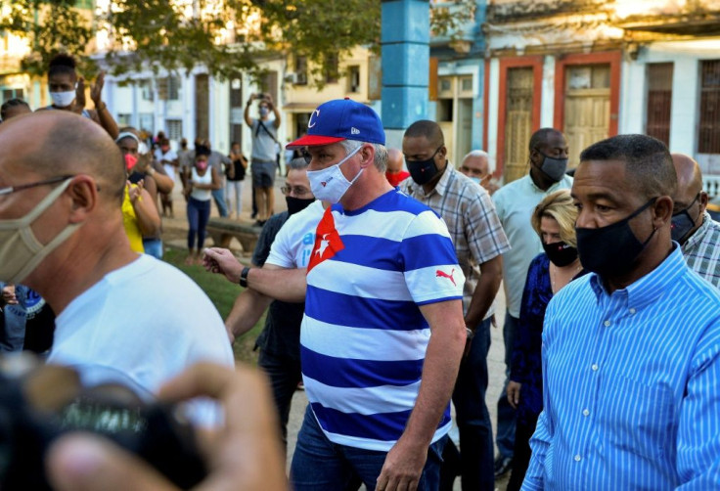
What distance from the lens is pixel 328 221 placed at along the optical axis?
11.9 feet

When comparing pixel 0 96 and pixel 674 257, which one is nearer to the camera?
pixel 674 257

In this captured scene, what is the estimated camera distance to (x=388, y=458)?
319 centimetres

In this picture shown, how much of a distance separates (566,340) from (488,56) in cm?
2495

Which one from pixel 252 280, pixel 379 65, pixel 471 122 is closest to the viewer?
pixel 252 280

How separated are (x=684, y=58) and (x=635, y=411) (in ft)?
71.0

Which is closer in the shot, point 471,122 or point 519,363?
point 519,363

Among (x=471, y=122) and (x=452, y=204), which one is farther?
(x=471, y=122)

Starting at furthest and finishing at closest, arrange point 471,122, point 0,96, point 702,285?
point 0,96 → point 471,122 → point 702,285

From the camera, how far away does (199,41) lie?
45.6 ft

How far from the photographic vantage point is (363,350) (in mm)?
3316

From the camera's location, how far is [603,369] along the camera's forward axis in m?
2.45

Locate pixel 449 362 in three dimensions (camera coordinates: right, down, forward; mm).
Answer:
(317, 414, 3197)

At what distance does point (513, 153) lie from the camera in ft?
86.4

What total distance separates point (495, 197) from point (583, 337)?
3.72 m

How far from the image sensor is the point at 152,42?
1327 centimetres

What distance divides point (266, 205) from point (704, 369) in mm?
14405

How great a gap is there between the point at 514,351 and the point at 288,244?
4.21ft

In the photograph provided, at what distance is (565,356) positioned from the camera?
2623mm

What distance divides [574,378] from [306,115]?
32.7 m

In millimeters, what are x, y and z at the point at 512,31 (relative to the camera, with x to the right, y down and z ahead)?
(4386, -6162, 26031)

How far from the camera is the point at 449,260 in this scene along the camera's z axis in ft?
10.8

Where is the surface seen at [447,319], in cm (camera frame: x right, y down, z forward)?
(31, 26, 323)
